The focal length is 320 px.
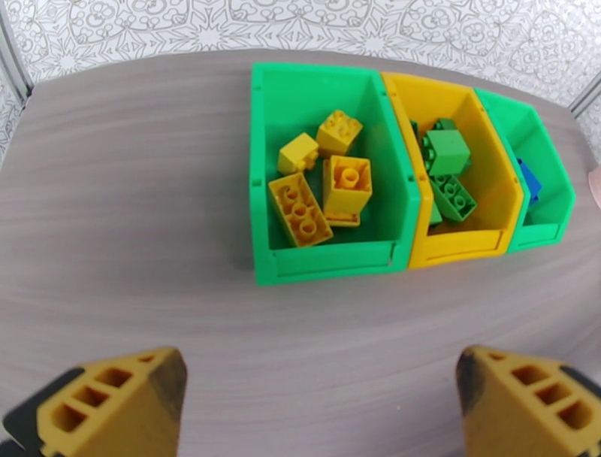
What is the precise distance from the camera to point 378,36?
0.40 metres

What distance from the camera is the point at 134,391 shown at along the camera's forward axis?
0.06 meters

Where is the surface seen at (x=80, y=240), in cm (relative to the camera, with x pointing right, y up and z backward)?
(-22.2, -2.0, -23.1)

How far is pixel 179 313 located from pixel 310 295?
0.11 meters

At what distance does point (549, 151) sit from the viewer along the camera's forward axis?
0.30 meters

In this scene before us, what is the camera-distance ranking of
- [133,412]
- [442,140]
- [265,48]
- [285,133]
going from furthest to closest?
1. [265,48]
2. [285,133]
3. [442,140]
4. [133,412]

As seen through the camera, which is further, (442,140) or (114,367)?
(442,140)

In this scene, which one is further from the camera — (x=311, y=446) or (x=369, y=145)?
(x=369, y=145)

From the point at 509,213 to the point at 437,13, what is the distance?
315 millimetres

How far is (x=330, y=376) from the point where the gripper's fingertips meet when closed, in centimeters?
16.2

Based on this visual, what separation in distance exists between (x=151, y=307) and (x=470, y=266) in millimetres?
307

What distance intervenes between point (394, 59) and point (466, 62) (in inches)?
6.24

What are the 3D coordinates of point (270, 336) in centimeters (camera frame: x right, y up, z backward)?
(-3.5, -9.4, -23.7)

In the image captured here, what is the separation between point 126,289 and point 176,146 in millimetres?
148

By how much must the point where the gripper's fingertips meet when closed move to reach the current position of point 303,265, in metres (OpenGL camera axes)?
(-0.010, 0.015, -0.136)

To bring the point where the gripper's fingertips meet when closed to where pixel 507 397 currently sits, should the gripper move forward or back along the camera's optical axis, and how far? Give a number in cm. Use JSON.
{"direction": "back", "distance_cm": 3.1}

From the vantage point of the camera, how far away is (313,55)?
37.9 cm

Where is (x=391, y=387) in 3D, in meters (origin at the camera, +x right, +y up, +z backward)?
(0.066, -0.144, -0.235)

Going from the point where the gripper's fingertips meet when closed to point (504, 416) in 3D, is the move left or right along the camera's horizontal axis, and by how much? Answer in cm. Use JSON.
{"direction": "right", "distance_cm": 4.8}

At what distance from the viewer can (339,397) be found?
0.737 feet

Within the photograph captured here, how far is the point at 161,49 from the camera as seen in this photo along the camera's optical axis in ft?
1.17

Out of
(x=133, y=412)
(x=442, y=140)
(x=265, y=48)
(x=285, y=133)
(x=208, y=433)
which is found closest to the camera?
(x=133, y=412)

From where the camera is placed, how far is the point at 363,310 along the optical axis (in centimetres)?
25.9

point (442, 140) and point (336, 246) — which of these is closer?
point (336, 246)

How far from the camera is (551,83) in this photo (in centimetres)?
48.5

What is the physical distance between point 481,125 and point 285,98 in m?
0.20

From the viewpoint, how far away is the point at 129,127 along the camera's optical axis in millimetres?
289
